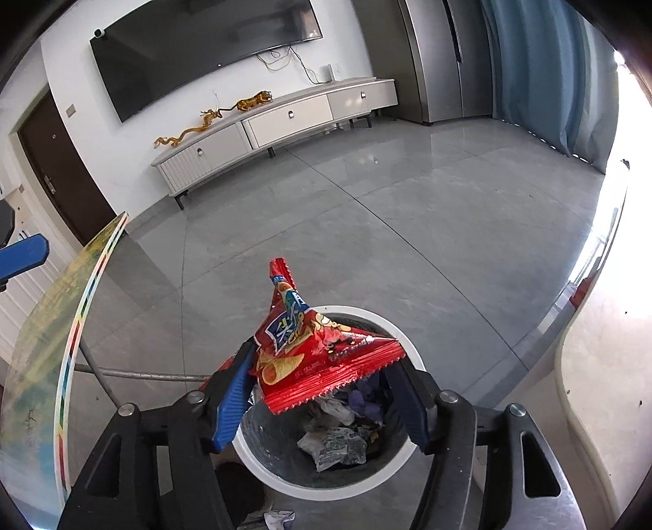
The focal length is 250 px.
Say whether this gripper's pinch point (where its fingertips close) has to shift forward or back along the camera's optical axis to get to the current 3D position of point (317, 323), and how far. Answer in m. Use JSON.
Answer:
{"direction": "back", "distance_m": 0.030}

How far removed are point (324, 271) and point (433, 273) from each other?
0.325 m

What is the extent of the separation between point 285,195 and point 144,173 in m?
1.244

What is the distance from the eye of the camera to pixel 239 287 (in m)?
0.822

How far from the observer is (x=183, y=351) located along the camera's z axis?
70.1cm

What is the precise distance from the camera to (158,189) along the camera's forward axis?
1543mm

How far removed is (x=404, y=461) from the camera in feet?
0.672

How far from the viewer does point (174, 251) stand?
1.127 meters

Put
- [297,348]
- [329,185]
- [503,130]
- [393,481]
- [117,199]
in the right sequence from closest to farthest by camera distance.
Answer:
[297,348] < [393,481] < [329,185] < [503,130] < [117,199]

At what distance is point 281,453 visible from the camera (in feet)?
0.955

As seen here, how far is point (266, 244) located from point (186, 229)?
0.650 metres

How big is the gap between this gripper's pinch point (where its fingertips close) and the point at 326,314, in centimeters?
21.4

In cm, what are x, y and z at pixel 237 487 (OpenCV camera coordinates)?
(-17.9, 43.2, 38.1)

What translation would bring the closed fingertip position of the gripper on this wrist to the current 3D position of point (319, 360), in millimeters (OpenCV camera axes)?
(-2, -8, -39)

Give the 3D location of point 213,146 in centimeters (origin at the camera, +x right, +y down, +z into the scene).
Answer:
(-68.1, -86.2, 130.1)

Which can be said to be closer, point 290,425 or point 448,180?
point 290,425

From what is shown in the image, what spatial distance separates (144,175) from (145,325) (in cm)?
129.8

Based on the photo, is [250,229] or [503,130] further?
[503,130]

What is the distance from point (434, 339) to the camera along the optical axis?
0.545 m

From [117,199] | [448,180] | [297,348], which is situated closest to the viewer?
[297,348]

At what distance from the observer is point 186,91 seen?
1.145 meters

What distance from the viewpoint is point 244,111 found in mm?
1335

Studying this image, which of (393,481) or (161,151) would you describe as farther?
(161,151)

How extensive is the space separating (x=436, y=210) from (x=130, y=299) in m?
1.432

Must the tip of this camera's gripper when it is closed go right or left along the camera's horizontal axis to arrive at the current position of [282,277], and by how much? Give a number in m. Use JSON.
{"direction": "left", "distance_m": 0.023}

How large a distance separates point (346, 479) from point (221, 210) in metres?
1.343

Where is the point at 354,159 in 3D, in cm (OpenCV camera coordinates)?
(18.3, -69.3, 126.3)
